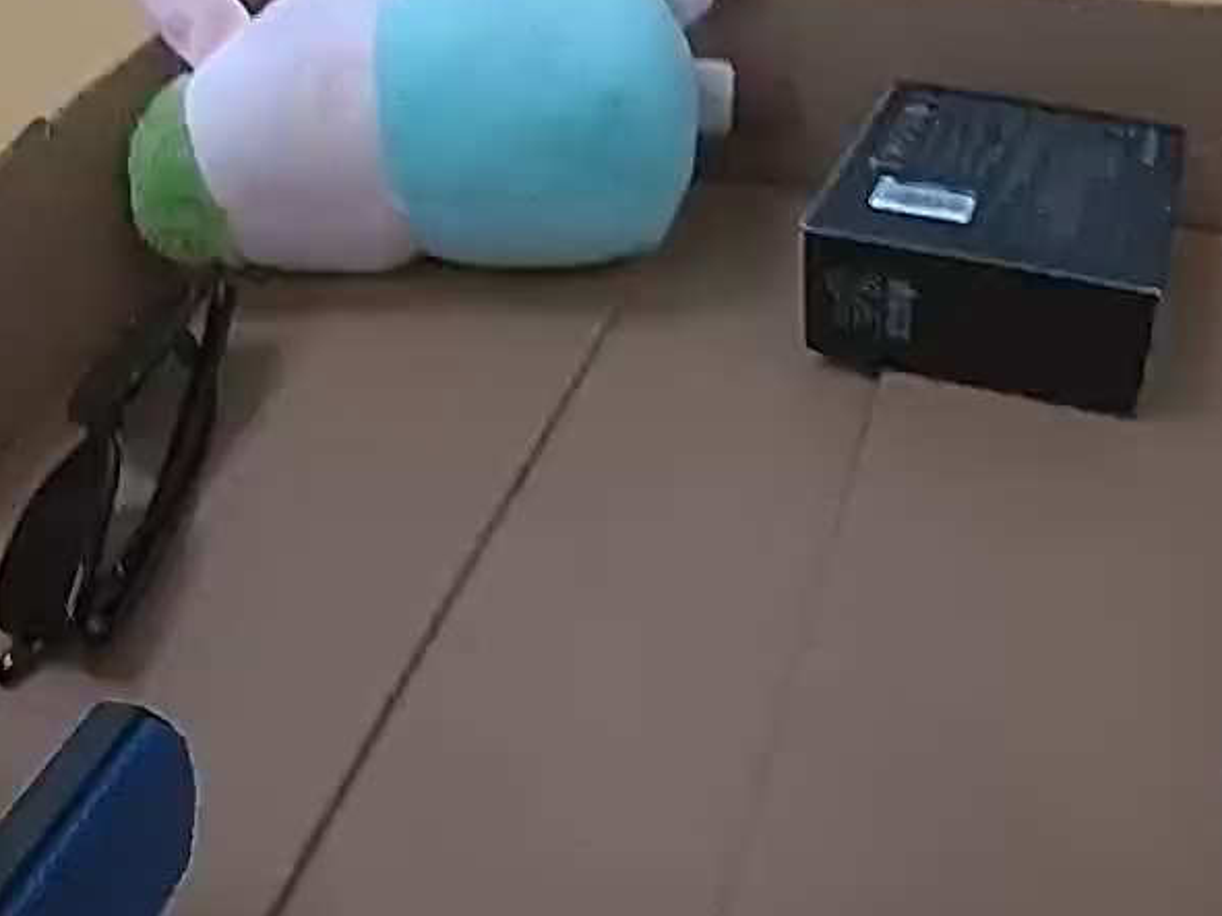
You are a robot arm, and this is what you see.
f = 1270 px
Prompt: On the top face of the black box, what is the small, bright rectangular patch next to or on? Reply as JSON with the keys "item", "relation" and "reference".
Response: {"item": "small bright rectangular patch", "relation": "on", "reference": "top face of the black box"}

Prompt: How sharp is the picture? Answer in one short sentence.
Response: It is soft and somewhat blurry, so fine print can't be read.

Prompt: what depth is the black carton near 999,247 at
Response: 32.8 cm.

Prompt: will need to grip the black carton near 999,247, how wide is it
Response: 9.9 cm.

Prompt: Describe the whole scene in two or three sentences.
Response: The view looks into a shallow brown cardboard box or tray. A plush toy in green, pale pink-white and light blue lies against the far side, with a black printed box to its right and dark-framed glasses along the left wall. A smooth blue object pokes in at the bottom-left corner.

